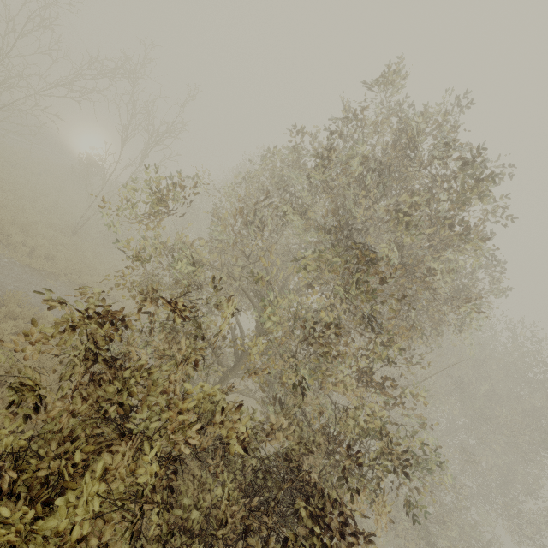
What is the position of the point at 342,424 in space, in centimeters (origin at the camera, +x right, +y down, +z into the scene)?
(131, 286, 521)

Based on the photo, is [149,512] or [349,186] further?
[349,186]

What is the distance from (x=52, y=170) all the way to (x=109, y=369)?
2550cm

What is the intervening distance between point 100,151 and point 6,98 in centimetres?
1675

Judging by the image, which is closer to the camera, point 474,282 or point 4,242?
point 474,282

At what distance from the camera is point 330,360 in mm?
5805

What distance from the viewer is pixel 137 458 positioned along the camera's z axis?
127 inches

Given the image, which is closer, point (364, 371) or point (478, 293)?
point (364, 371)

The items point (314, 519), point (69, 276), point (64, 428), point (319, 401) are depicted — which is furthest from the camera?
point (69, 276)

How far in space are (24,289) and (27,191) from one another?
8.33 meters

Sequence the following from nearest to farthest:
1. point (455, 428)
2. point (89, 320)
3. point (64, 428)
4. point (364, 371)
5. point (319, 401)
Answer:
point (64, 428), point (89, 320), point (364, 371), point (319, 401), point (455, 428)

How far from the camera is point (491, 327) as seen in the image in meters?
15.7

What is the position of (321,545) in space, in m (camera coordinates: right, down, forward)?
(0.56, 3.20, 3.24)

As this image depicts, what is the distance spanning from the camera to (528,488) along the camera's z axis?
47.2ft

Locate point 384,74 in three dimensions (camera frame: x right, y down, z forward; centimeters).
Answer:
(236, -424, 583)

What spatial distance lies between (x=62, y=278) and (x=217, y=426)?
44.3 feet

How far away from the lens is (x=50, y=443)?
8.90 feet

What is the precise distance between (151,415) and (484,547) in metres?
23.7

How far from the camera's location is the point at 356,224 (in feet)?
26.5

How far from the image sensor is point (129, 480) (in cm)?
305

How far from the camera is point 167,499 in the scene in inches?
159

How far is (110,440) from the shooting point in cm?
339
